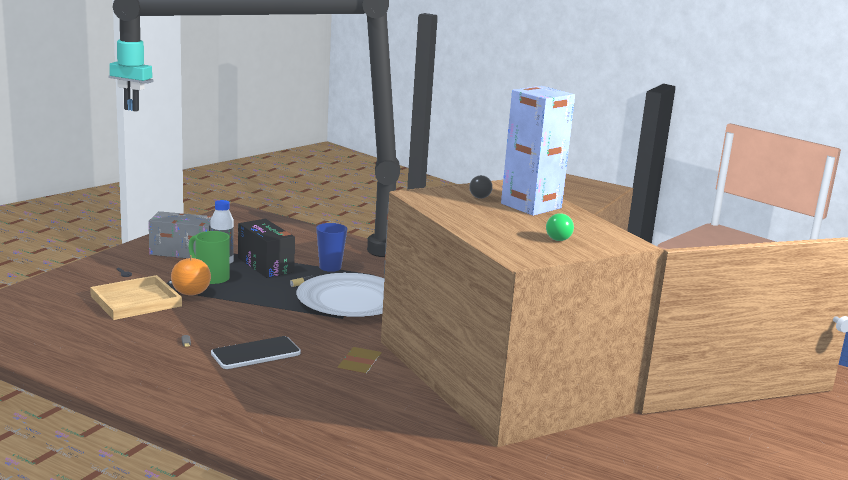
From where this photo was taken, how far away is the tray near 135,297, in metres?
1.96 m
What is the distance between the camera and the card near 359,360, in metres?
1.78 m
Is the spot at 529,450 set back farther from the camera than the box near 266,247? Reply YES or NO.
NO
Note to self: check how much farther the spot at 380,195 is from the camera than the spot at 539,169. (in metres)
0.55 m
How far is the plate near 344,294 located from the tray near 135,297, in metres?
0.40 m
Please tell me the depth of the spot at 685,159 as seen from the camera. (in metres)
4.74 m
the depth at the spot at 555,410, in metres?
1.58 m
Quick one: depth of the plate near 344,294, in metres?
2.03 m
